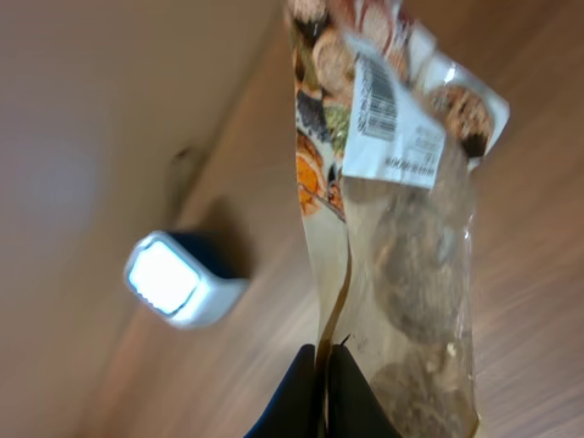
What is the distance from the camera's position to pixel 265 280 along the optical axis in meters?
0.49

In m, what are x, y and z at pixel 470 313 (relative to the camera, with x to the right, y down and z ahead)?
(0.158, 0.084, 0.338)

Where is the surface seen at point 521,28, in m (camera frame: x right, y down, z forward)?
(0.181, -0.150, 0.295)

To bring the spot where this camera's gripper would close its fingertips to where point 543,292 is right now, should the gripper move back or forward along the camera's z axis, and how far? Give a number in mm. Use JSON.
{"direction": "forward", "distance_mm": 205}

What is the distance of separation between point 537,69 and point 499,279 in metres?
0.17

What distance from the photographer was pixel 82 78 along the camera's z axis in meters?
0.38

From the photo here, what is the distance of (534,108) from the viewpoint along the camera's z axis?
0.963 feet

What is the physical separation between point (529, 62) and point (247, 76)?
0.31 meters

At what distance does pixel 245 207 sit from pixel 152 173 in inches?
4.93

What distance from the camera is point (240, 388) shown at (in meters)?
0.54

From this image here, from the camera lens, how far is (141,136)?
46.4 cm

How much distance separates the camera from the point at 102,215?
1.690ft

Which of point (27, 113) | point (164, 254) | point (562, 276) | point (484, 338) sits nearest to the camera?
point (562, 276)

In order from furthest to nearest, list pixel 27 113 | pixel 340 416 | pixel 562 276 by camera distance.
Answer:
pixel 27 113 > pixel 562 276 > pixel 340 416

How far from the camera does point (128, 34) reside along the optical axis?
372 millimetres

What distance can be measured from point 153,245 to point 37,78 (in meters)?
0.21

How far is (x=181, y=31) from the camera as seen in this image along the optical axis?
40.1cm

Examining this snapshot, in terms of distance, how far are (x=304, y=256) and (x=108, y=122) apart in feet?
0.83

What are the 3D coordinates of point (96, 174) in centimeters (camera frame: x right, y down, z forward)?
(-22.0, -5.0, 46.3)

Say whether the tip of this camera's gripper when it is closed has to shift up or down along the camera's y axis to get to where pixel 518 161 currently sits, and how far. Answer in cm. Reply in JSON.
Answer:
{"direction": "up", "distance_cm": 8.1}

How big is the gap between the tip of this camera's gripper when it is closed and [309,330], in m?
0.38

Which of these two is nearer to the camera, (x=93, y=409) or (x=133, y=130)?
(x=133, y=130)

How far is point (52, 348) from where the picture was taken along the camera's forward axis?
653mm

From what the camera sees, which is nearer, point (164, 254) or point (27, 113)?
point (27, 113)

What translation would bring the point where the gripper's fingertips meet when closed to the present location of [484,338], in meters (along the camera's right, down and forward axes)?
(0.162, 0.070, 0.238)

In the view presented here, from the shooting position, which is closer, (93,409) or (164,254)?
(164,254)

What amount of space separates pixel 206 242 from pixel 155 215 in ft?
0.30
